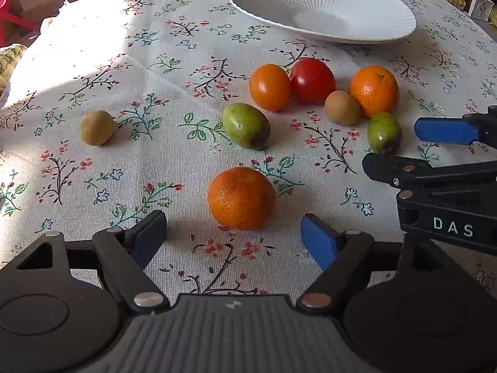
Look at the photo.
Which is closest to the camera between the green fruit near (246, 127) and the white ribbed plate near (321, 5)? The green fruit.
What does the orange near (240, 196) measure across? 3.6 centimeters.
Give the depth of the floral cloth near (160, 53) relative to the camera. 27.2 centimeters.
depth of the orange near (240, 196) 14.2 centimeters.
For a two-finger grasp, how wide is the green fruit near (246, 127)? 3.4 centimeters.
